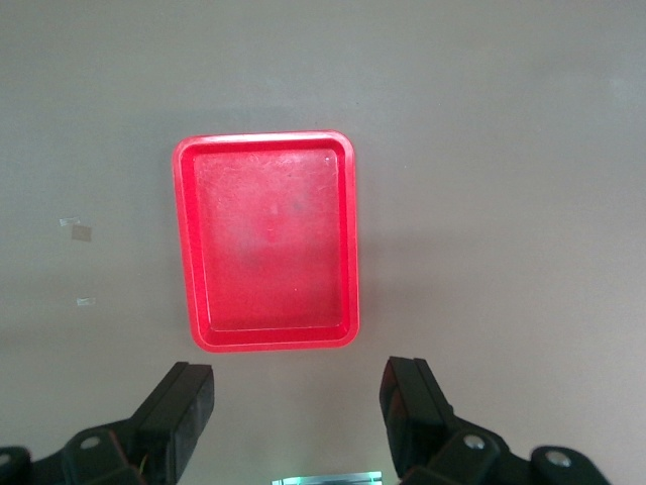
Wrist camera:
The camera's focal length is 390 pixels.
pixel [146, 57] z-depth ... 563 mm
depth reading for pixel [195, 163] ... 590 mm
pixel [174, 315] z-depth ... 638 mm
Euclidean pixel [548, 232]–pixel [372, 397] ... 397 mm
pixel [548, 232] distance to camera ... 620 mm
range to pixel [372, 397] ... 671 mm
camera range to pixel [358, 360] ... 658 mm
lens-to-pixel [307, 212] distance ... 609 mm
